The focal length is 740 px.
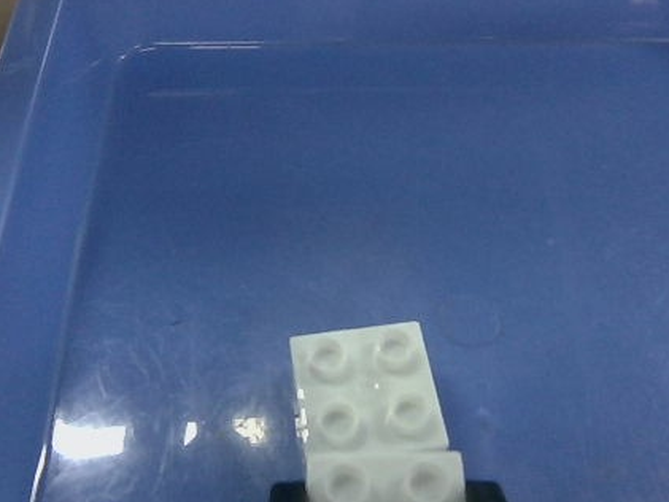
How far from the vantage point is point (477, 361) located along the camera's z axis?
0.644 feet

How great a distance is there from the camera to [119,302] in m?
0.206

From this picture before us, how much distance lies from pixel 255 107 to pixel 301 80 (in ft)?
0.067

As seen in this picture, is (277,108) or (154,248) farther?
(277,108)

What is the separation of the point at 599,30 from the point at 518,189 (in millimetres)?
82

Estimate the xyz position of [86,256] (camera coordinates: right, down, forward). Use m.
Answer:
(-0.072, 0.002, 0.215)

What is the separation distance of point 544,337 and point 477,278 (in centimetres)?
2.5

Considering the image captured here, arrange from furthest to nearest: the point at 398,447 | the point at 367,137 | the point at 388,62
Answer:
the point at 388,62, the point at 367,137, the point at 398,447

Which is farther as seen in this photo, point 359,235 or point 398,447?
point 359,235

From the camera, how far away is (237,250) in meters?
0.216

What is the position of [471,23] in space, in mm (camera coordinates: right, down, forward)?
(49, -81, 266)

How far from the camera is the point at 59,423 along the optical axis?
0.185 meters

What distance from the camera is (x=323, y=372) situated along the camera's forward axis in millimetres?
171

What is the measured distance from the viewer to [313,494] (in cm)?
14.7

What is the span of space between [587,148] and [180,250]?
134 mm

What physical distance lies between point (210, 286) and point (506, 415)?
3.44 inches

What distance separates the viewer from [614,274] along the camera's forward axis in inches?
8.39

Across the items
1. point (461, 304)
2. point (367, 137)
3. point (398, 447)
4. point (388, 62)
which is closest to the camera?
point (398, 447)

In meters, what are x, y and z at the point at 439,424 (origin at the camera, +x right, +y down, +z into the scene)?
(0.023, 0.039, 0.164)

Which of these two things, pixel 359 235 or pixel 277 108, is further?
pixel 277 108

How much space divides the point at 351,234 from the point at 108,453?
91mm

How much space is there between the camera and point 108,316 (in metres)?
0.203

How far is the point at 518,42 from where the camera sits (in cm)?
27.1
